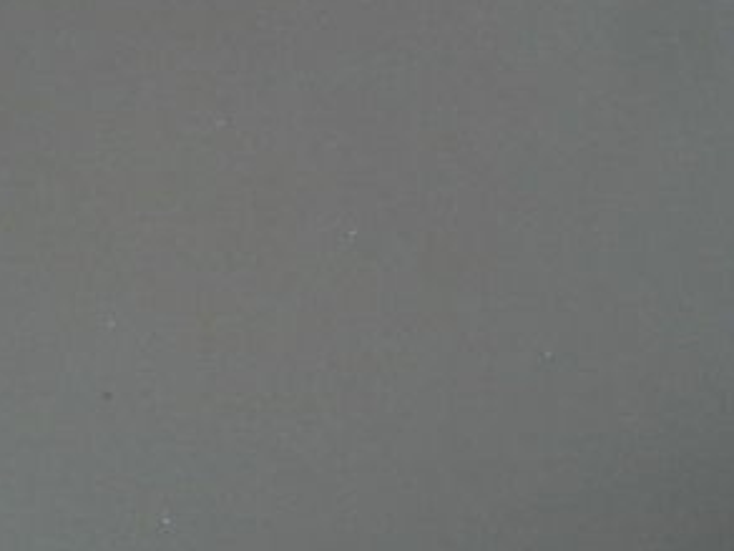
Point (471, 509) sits 334 millimetres from the camera.
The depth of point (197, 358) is 325 millimetres.
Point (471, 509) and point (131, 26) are 162 millimetres apart.
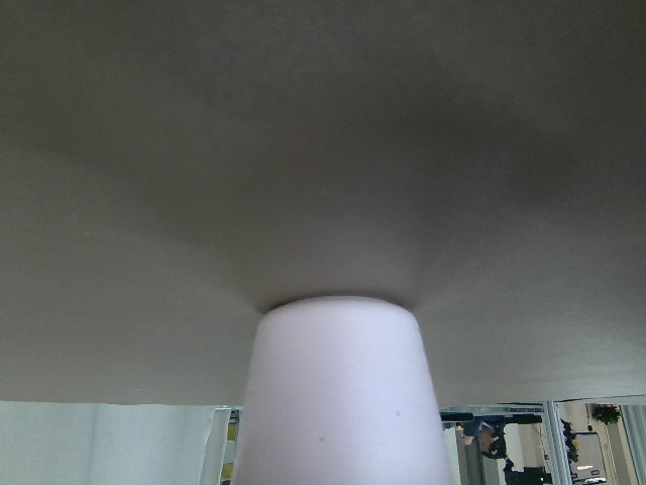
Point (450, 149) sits 75 millimetres from the camera.
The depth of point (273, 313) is 160 millimetres.
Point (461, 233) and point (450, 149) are 37 millimetres apart.
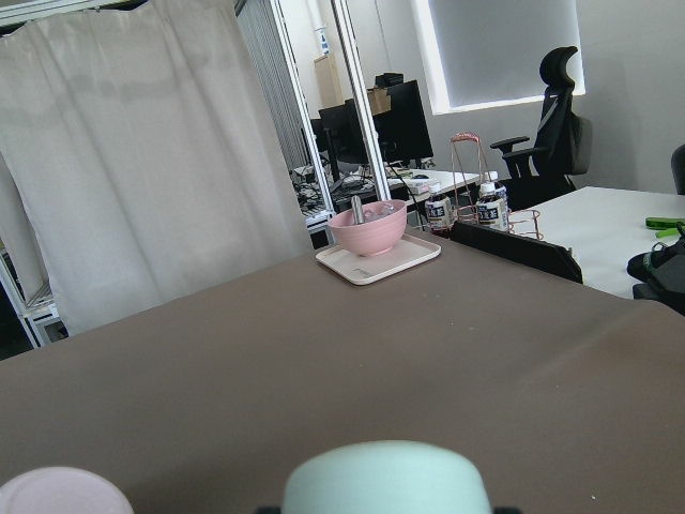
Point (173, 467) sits 617 millimetres from the camera.
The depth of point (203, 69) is 1732 millimetres.
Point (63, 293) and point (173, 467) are 1358 millimetres apart.
